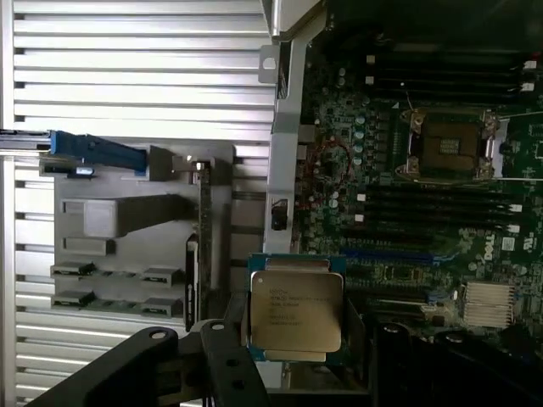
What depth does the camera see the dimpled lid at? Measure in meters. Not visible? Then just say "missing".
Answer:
missing
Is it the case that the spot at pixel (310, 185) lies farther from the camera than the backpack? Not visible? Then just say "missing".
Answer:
missing
